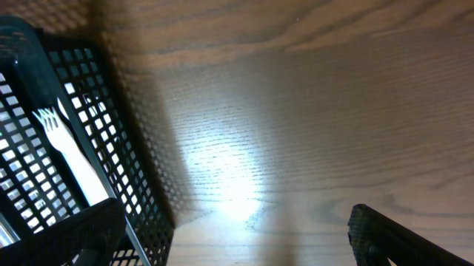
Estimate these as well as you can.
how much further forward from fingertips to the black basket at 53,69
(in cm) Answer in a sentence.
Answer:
For the fingertips to be even with the black basket at 53,69, the arm must advance 10.1 cm.
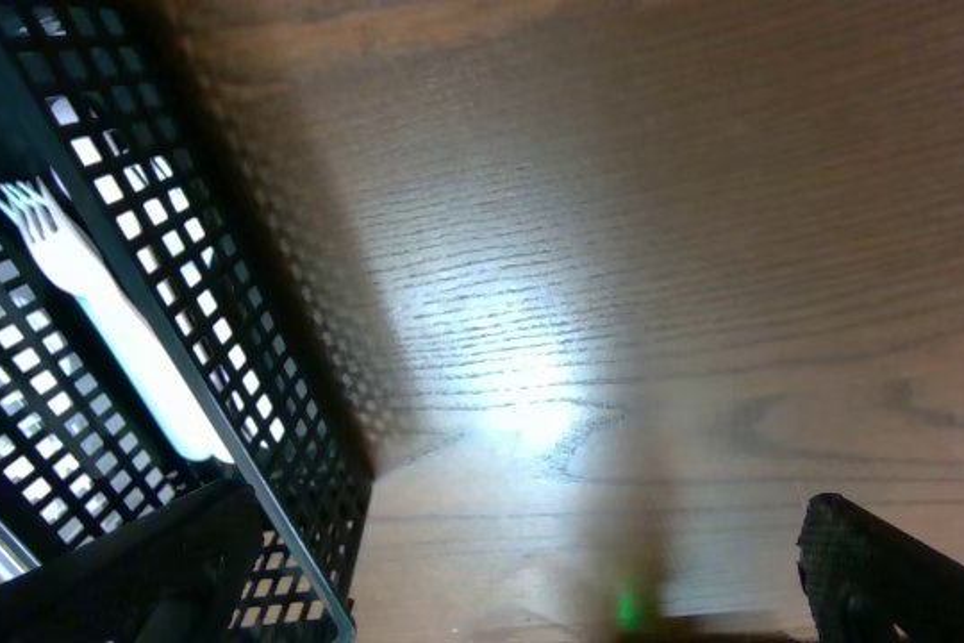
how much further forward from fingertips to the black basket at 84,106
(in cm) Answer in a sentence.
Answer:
For the fingertips to be even with the black basket at 84,106, the arm must advance 11.7 cm.
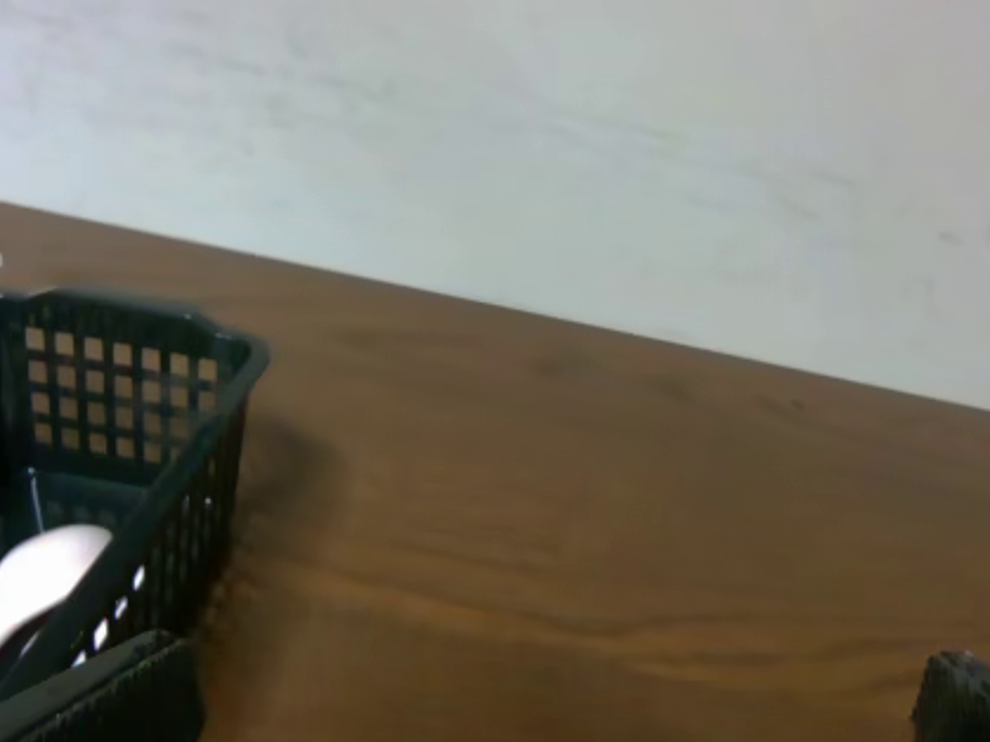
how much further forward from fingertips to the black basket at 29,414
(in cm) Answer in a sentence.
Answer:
For the fingertips to be even with the black basket at 29,414, the arm must advance 23.0 cm.
